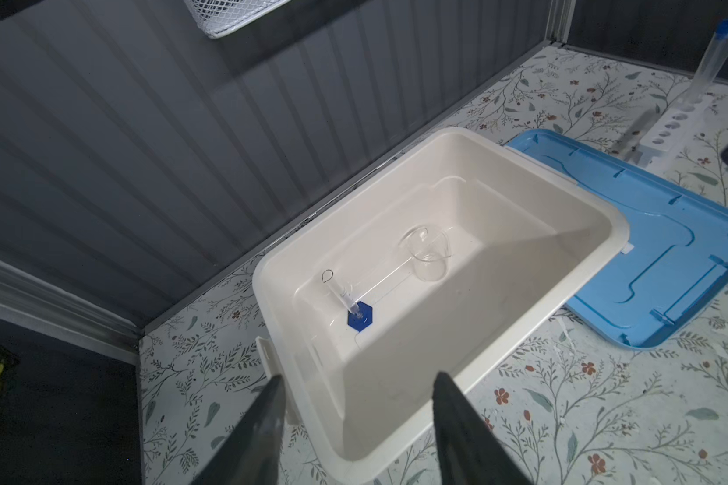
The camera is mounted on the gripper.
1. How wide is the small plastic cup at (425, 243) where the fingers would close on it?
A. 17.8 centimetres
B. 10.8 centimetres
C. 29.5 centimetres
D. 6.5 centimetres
D
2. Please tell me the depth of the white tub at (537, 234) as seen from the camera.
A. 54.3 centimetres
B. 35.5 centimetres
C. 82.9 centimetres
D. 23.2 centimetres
B
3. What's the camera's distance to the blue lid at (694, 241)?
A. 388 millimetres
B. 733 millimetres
A
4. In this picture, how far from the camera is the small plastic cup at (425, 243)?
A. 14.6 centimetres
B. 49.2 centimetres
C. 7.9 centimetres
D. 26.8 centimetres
B
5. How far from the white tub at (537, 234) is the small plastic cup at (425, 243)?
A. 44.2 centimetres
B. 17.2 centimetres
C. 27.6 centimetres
B
